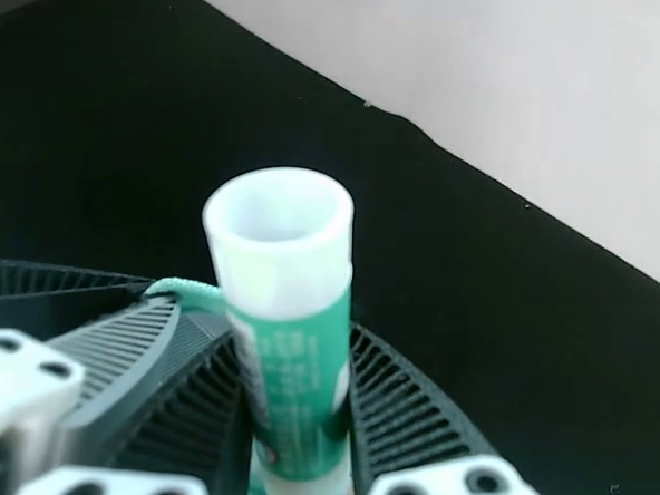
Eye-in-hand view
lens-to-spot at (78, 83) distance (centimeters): 51.8
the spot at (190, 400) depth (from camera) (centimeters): 9.7
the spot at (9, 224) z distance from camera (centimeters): 41.8
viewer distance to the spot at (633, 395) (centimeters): 36.4
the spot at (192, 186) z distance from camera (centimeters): 45.0
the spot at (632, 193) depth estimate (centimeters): 38.9
